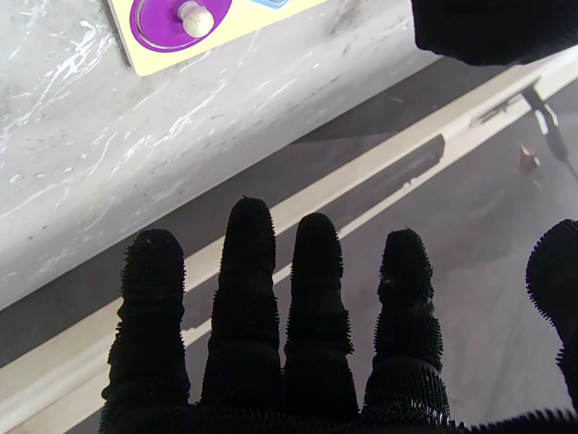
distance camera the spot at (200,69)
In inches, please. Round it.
8
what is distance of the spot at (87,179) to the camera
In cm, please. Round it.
25
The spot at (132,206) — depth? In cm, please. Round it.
36
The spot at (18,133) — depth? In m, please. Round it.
0.16
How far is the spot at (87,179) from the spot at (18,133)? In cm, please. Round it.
9
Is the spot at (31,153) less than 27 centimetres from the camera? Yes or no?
yes
